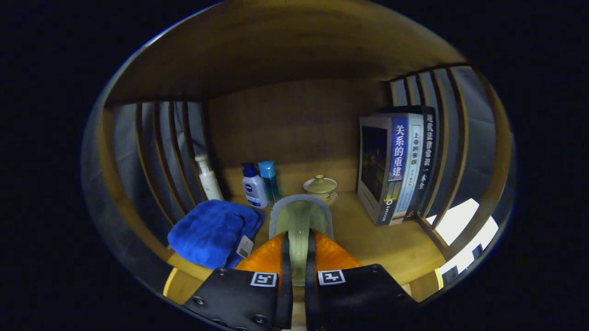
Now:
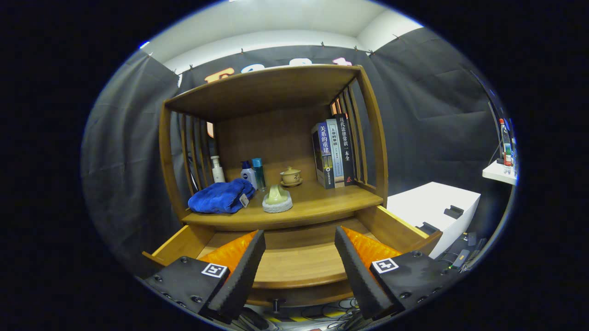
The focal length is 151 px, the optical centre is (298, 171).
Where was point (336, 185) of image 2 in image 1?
[391, 223]
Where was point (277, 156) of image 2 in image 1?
[301, 153]
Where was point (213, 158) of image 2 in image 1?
[199, 160]
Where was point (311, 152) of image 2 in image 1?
[356, 153]
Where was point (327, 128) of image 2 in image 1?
[408, 130]
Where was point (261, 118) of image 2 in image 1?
[277, 90]
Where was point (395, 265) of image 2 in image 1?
on the gripper
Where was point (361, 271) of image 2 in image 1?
on the gripper
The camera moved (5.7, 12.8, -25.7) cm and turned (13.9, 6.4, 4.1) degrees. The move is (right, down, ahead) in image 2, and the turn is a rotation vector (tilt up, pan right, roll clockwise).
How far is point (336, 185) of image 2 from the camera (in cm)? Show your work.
Match in image 1: (391, 223)
Lens distortion: too large to triangulate
Depth by eye: about 51.3 cm
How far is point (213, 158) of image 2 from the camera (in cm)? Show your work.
Match in image 1: (199, 160)
Lens distortion: too large to triangulate
Depth by eye: about 55.9 cm
